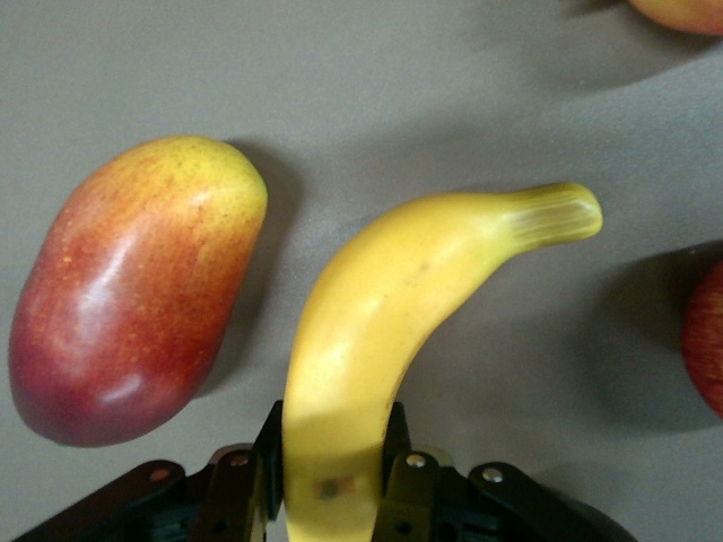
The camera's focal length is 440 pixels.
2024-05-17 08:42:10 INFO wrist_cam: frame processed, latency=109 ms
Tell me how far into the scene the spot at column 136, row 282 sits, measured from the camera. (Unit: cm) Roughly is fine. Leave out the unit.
13
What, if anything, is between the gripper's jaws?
A yellow banana is between the gripper's jaws.
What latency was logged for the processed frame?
109 ms
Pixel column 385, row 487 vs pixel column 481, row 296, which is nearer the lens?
pixel column 385, row 487
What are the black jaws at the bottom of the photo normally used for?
Gripping and picking up objects
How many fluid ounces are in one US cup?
8 fluid ounces
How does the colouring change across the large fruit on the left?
It goes from yellow at the top to deep red at the bottom, with small speckles.
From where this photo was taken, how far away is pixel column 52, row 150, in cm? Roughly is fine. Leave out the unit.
18
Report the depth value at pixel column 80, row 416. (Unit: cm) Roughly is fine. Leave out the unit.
14
